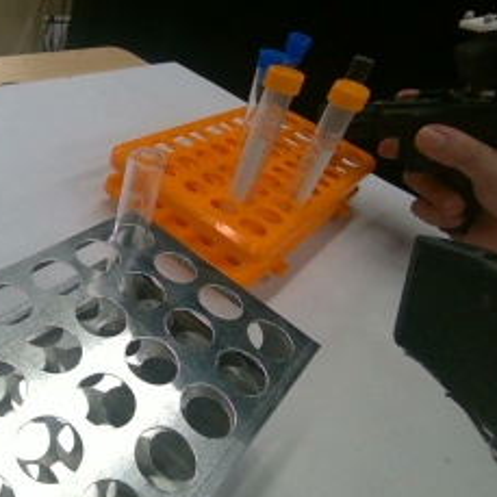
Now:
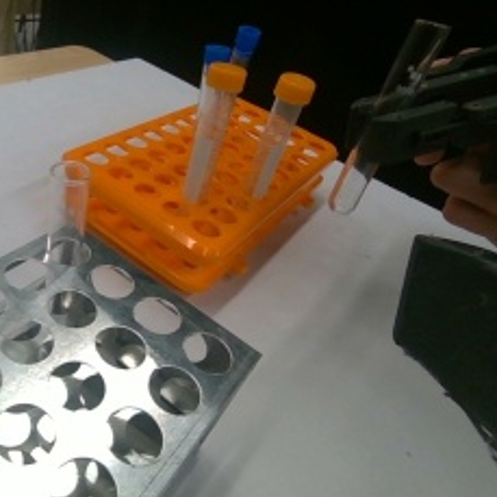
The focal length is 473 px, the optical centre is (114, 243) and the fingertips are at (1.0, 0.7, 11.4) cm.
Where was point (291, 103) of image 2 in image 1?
[344, 108]
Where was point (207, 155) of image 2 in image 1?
[258, 155]
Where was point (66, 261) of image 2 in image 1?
[129, 245]
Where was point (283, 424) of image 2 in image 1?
[324, 421]
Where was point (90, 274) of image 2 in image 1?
[153, 260]
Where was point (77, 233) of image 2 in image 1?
[138, 220]
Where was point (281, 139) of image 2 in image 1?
[326, 146]
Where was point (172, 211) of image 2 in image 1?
[219, 208]
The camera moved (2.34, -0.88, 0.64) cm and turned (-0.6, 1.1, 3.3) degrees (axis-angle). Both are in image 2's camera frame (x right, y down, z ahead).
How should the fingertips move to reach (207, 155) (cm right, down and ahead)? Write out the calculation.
Match in image 1: (258, 155)
Lens distortion: small
With the camera's turn undone = (258, 155) rotated by (0.6, -1.1, -3.3) degrees = (243, 143)
Disparity in x = 243 - 207 = 36 px
Pixels from centre = 243 - 114 = 129 px
Depth = (focal length * move right - pixels from centre * move ahead) / disparity = (473 * 2.34 - 129 * 0.64) / 36 = (1106.82 - 82.56) / 36 = 1024.26 / 36 = 28.5 cm
Right of the camera = (x - centre x) * depth / focal length = (207 - 114) * 28.5 / 473 = 5.6 cm
Down from the camera = (y - centre y) * depth / focal length = (155 - 243) * 28.5 / 473 = -5.3 cm
From the fingertips = (right, down, depth) - fingertips = (5.6, -5.3, 28.5) - (1.0, 0.7, 11.4) = (4.6, -6.0, 17.1) cm
Between the fingers? no
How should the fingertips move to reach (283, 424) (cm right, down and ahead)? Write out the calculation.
Match in image 1: (324, 421)
Lens distortion: small
With the camera's turn undone = (324, 421) rotated by (0.6, -1.1, -3.3) degrees = (322, 402)
Disparity in x = 322 - 283 = 39 px
Pixels from centre = 322 - 114 = 208 px
Depth = (focal length * move right - pixels from centre * move ahead) / disparity = (473 * 2.34 - 208 * 0.64) / 39 = (1106.82 - 133.12) / 39 = 973.7 / 39 = 25.0 cm
Right of the camera = (x - centre x) * depth / focal length = (283 - 114) * 25.0 / 473 = 8.9 cm
Down from the camera = (y - centre y) * depth / focal length = (424 - 243) * 25.0 / 473 = 9.6 cm
From the fingertips = (right, down, depth) - fingertips = (8.9, 9.6, 25.0) - (1.0, 0.7, 11.4) = (7.9, 8.9, 13.6) cm
Between the fingers? no
